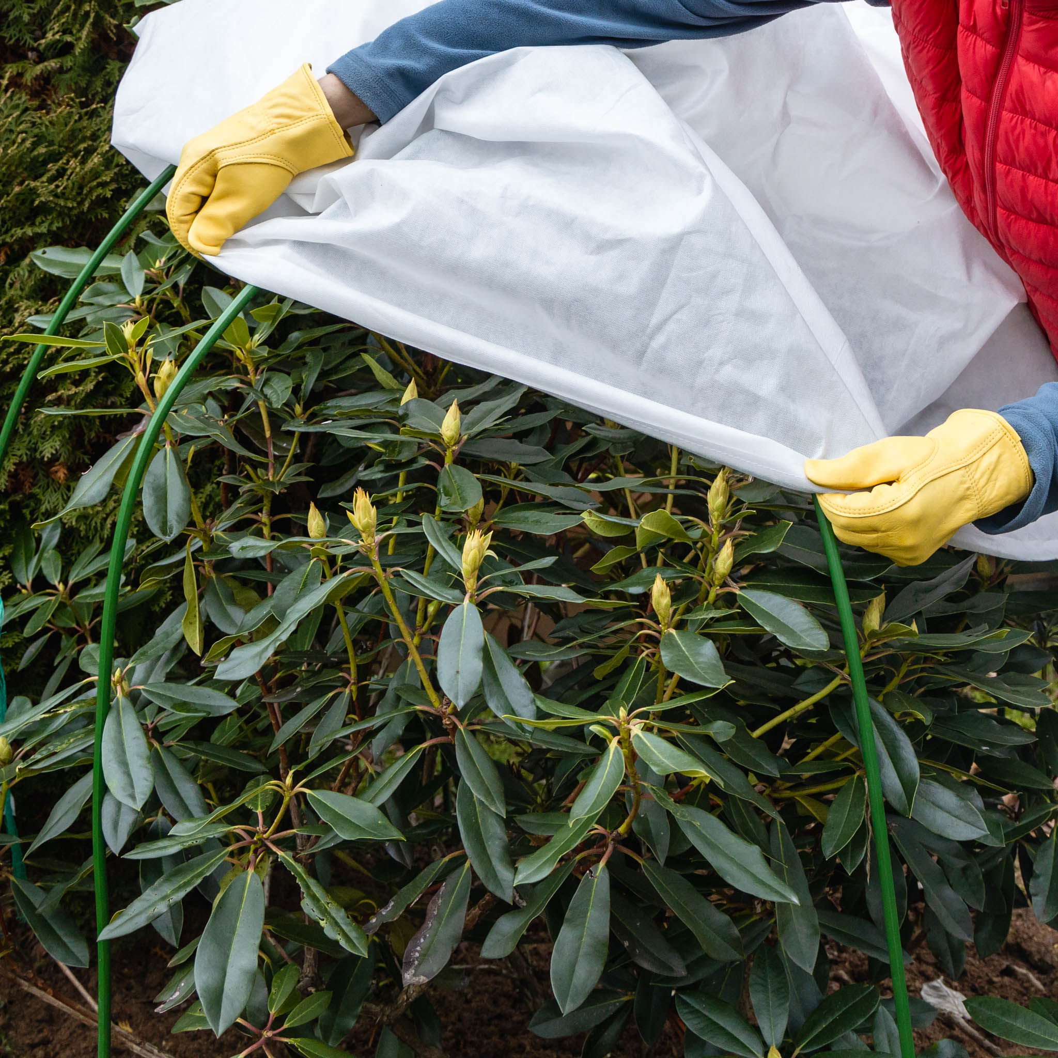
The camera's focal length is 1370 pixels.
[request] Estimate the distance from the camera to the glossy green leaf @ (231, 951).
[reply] 107.2 cm.
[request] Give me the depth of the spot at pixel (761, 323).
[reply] 110.9 cm.
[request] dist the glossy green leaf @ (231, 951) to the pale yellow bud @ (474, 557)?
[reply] 36.2 cm.
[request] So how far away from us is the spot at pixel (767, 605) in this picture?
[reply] 108.9 cm.
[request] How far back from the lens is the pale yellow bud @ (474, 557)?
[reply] 109.0 cm.
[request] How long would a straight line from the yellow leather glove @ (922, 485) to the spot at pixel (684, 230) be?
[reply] 27.7 cm.
